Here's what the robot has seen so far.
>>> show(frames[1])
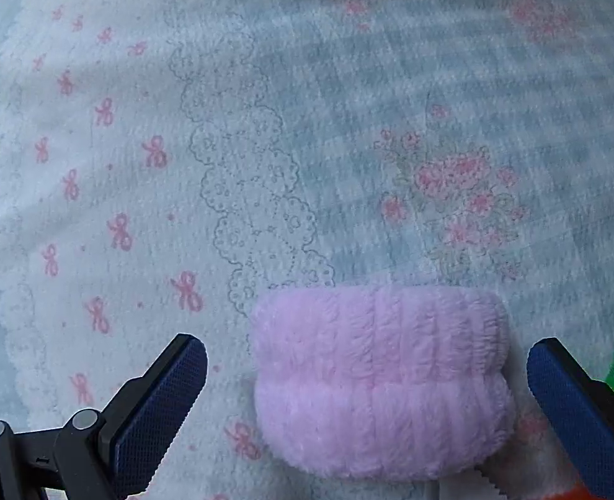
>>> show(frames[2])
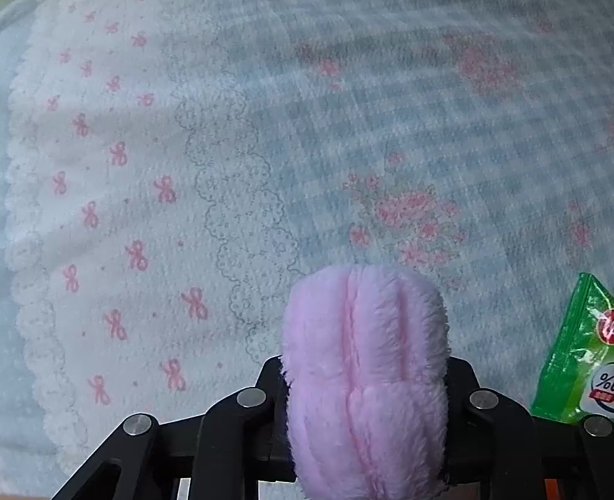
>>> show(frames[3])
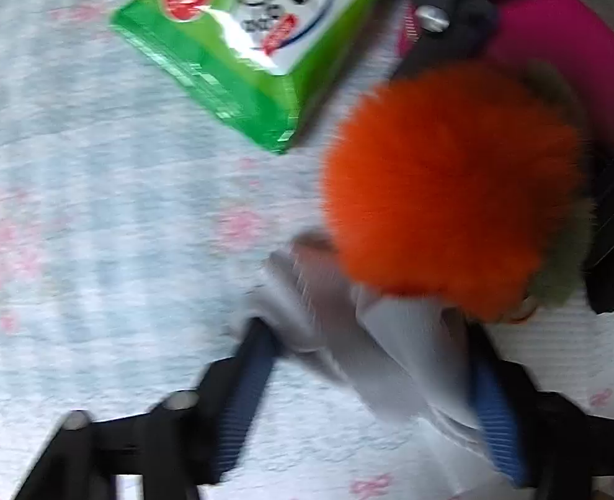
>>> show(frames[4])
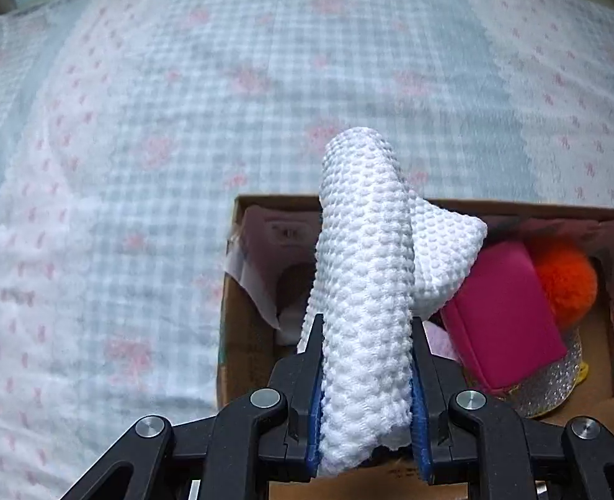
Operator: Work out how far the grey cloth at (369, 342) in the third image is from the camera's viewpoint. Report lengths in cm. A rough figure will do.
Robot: 10 cm.
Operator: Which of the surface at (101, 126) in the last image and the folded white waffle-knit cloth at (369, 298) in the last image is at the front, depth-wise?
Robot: The folded white waffle-knit cloth at (369, 298) in the last image.
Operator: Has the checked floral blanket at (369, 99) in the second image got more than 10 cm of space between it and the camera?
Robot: Yes.
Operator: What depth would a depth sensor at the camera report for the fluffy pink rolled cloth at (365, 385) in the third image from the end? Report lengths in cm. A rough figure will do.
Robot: 7 cm.
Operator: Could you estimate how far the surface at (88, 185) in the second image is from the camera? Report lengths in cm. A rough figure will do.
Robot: 19 cm.
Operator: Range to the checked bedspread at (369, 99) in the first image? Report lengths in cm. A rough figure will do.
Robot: 14 cm.
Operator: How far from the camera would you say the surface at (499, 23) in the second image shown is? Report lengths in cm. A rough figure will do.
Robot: 20 cm.
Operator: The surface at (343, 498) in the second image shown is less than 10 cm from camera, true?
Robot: Yes.
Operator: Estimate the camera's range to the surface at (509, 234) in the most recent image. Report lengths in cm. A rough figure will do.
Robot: 22 cm.
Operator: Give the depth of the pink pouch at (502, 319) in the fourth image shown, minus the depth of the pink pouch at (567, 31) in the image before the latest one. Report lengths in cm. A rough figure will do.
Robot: 13 cm.
